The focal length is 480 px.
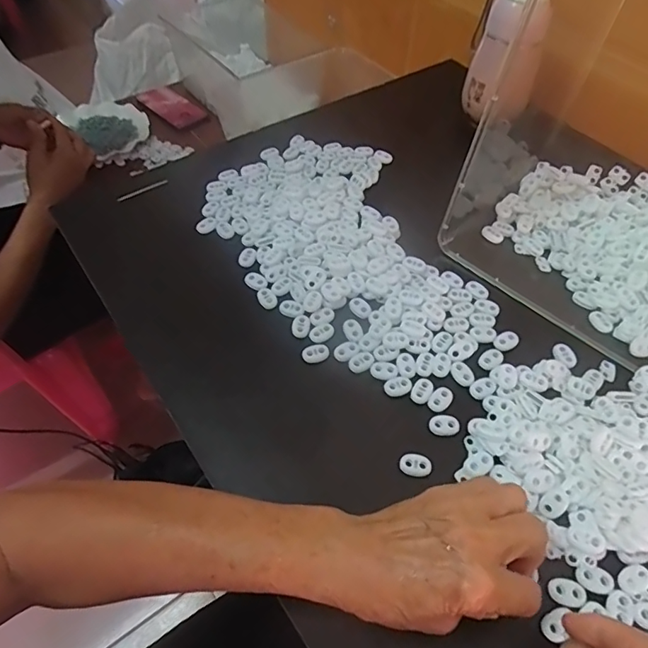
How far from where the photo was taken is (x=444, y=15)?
74.8 cm

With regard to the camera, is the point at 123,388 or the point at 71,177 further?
the point at 123,388

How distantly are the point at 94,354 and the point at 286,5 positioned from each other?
0.955 metres

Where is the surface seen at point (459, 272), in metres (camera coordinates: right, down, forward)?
(0.131, -0.050, 0.467)

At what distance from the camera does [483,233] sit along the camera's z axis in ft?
1.611

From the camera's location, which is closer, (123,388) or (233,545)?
(233,545)

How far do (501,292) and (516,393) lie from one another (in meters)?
0.109

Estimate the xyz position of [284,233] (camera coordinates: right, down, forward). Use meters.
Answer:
(-0.040, -0.091, 0.483)

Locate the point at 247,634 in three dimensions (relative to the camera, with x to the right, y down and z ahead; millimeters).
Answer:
(-78, 318, 495)

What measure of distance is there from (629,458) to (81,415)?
1.145 metres

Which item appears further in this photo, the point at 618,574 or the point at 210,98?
the point at 210,98

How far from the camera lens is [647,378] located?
0.395 m

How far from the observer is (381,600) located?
256 millimetres

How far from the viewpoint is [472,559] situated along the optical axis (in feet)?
0.825

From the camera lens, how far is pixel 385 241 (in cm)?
47.7

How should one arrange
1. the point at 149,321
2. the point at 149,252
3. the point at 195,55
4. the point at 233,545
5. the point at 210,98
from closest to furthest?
the point at 233,545 → the point at 149,252 → the point at 149,321 → the point at 210,98 → the point at 195,55

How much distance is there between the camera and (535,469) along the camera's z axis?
1.121ft

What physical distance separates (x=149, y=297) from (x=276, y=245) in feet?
1.041

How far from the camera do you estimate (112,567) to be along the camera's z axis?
265 mm

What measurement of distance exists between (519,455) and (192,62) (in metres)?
1.206

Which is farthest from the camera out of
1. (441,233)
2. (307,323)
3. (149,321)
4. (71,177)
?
(71,177)

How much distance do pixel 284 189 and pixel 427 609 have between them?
408 mm

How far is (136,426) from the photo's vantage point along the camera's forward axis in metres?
1.285
